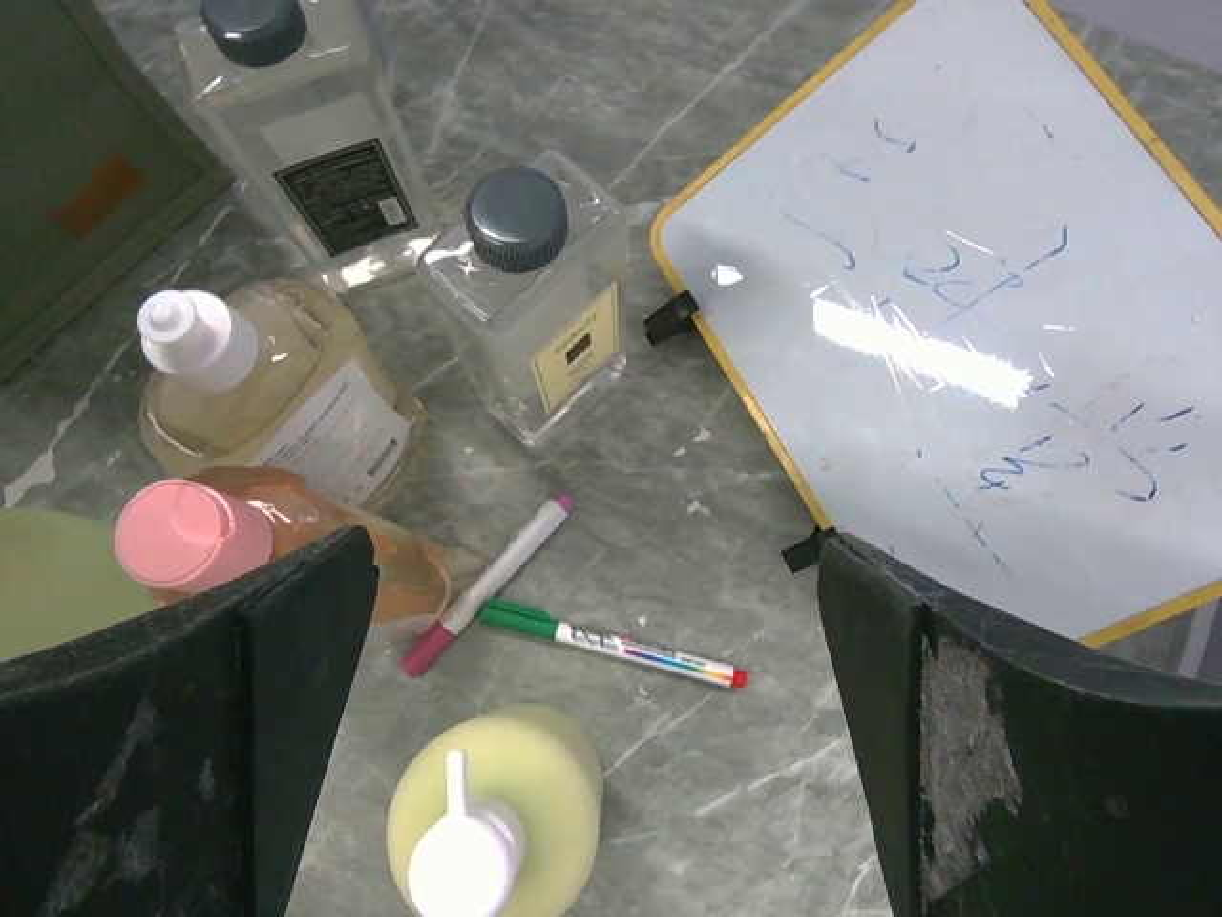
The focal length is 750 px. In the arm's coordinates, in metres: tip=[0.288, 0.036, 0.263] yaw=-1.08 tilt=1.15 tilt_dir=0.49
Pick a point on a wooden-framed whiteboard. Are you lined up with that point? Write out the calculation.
Wooden-framed whiteboard: pixel (948, 266)
Going straight down, the gripper lands at: (620, 615)
Offset right in the picture: about 0.155 m
Offset up in the picture: about 0.156 m
Picture right, in the arm's axes = (cos(yaw), sin(yaw)) = (cos(-1.08), sin(-1.08)) = (0.471, -0.882)
Picture up, in the arm's axes = (-sin(yaw), cos(yaw)) = (0.882, 0.471)
Move = offset right * picture right + offset up * picture up = 0.155 * (0.471, -0.882) + 0.156 * (0.882, 0.471) = (0.211, -0.063) m
Goal = tip + move = (0.288, 0.036) + (0.211, -0.063) = (0.499, -0.027) m
Distance to move = sqrt(0.211^2 + (-0.063)^2) = 0.220 m
Lined up (within 0.02 m)? 0.220 >= 0.02, so no
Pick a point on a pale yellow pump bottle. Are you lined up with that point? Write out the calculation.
Pale yellow pump bottle: pixel (499, 803)
Going straight down, the gripper lands at: (620, 615)
Offset right in the picture: about -0.038 m
Offset up in the picture: about -0.069 m
Picture right, in the arm's axes = (cos(yaw), sin(yaw)) = (cos(-1.08), sin(-1.08)) = (0.471, -0.882)
Picture up, in the arm's axes = (-sin(yaw), cos(yaw)) = (0.882, 0.471)
Move = offset right * picture right + offset up * picture up = -0.038 * (0.471, -0.882) + (-0.069) * (0.882, 0.471) = (-0.079, 0.001) m
Goal = tip + move = (0.288, 0.036) + (-0.079, 0.001) = (0.209, 0.037) m
Distance to move = sqrt((-0.079)^2 + 0.001^2) = 0.079 m
Lined up (within 0.02 m)? 0.079 >= 0.02, so no
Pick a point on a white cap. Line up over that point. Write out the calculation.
White cap: pixel (193, 335)
Going straight down, the gripper lands at: (620, 615)
Offset right in the picture: about -0.134 m
Offset up in the picture: about 0.075 m
Picture right, in the arm's axes = (cos(yaw), sin(yaw)) = (cos(-1.08), sin(-1.08)) = (0.471, -0.882)
Picture up, in the arm's axes = (-sin(yaw), cos(yaw)) = (0.882, 0.471)
Move = offset right * picture right + offset up * picture up = -0.134 * (0.471, -0.882) + 0.075 * (0.882, 0.471) = (0.003, 0.154) m
Goal = tip + move = (0.288, 0.036) + (0.003, 0.154) = (0.291, 0.190) m
Distance to move = sqrt(0.003^2 + 0.154^2) = 0.154 m
Lined up before the move (within 0.02 m)? 0.154 >= 0.02, so no
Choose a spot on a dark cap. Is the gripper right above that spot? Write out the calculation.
Dark cap: pixel (516, 214)
Going straight down, the gripper lands at: (620, 615)
Offset right in the picture: about -0.035 m
Offset up in the picture: about 0.124 m
Picture right, in the arm's axes = (cos(yaw), sin(yaw)) = (cos(-1.08), sin(-1.08)) = (0.471, -0.882)
Picture up, in the arm's axes = (-sin(yaw), cos(yaw)) = (0.882, 0.471)
Move = offset right * picture right + offset up * picture up = -0.035 * (0.471, -0.882) + 0.124 * (0.882, 0.471) = (0.093, 0.089) m
Goal = tip + move = (0.288, 0.036) + (0.093, 0.089) = (0.381, 0.125) m
Distance to move = sqrt(0.093^2 + 0.089^2) = 0.129 m
Lined up (within 0.02 m)? 0.129 >= 0.02, so no
